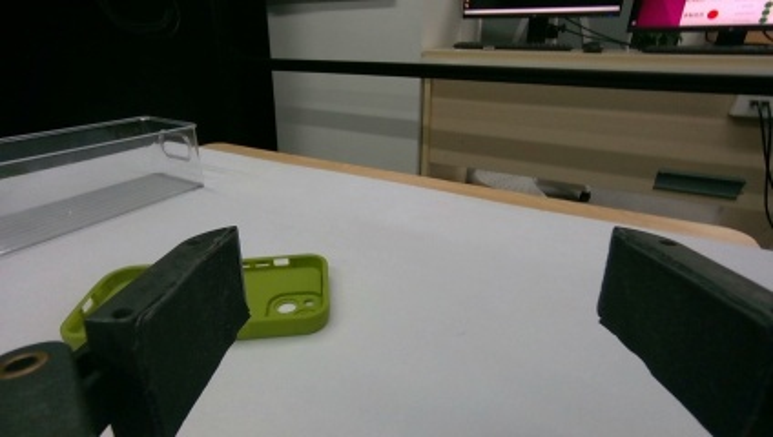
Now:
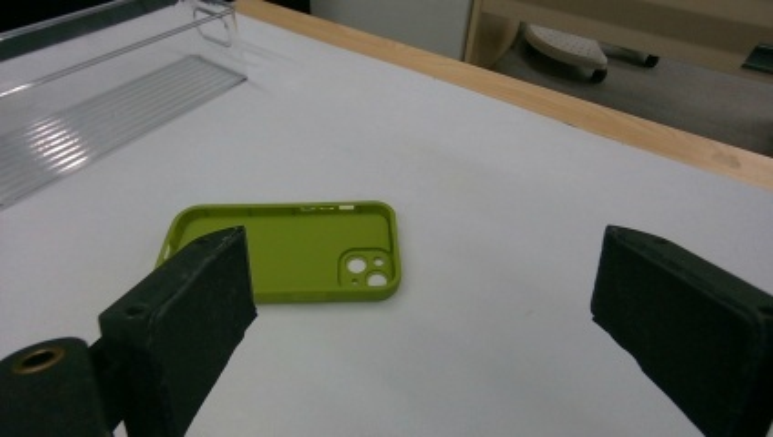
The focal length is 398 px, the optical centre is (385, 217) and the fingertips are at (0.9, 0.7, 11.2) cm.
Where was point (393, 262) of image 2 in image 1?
[323, 301]
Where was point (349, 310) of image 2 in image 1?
[274, 343]
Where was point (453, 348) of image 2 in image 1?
[383, 368]
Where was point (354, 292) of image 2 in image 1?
[280, 324]
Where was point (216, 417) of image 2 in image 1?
out of view
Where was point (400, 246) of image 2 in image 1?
[331, 290]
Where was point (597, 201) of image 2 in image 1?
[542, 253]
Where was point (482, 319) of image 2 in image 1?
[415, 342]
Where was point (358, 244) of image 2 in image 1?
[289, 290]
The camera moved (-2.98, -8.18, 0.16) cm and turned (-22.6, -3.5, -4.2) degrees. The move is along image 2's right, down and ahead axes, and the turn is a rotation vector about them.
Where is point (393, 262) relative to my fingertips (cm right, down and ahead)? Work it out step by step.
Match in image 1: (323, 301)
Lens distortion: small
Corrected for the turn = (323, 301) rotated by (22.6, 3.5, 4.2) degrees = (348, 138)
Shift in y = 138 - 262 = -124 px
Pixels from centre = 138 - 217 = -79 px
Depth = (focal length × move down - pixels from centre × move ahead) / shift = (398 × (-8.18) - (-79) × 0.16) / (-124) = (-3255.64 - (-12.64)) / (-124) = -3243 / (-124) = 26.2 cm
Right of the camera = (x - centre x) × depth / focal length = (393 - 385) × 26.2 / 398 = 0.5 cm
Down from the camera = (y - centre y) × depth / focal length = (262 - 217) × 26.2 / 398 = 3.0 cm
Offset = (right, down, depth) - fingertips = (0.5, 3.0, 26.2) - (0.9, 0.7, 11.2) = (-0.4, 2.3, 15.0) cm
Would closing now pinch that exact spot? no
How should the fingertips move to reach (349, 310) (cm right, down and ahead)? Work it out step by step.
Match in image 1: (274, 343)
Lens distortion: small
Corrected for the turn = (274, 343) rotated by (22.6, 3.5, 4.2) degrees = (301, 174)
Shift in y = 174 - 310 = -136 px
Pixels from centre = 174 - 217 = -43 px
Depth = (focal length × move down - pixels from centre × move ahead) / shift = (398 × (-8.18) - (-43) × 0.16) / (-136) = (-3255.64 - (-6.88)) / (-136) = -3248.76 / (-136) = 23.9 cm
Right of the camera = (x - centre x) × depth / focal length = (349 - 385) × 23.9 / 398 = -2.2 cm
Down from the camera = (y - centre y) × depth / focal length = (310 - 217) × 23.9 / 398 = 5.6 cm
Offset = (right, down, depth) - fingertips = (-2.2, 5.6, 23.9) - (0.9, 0.7, 11.2) = (-3.1, 4.9, 12.7) cm
Would closing now pinch that exact spot? no
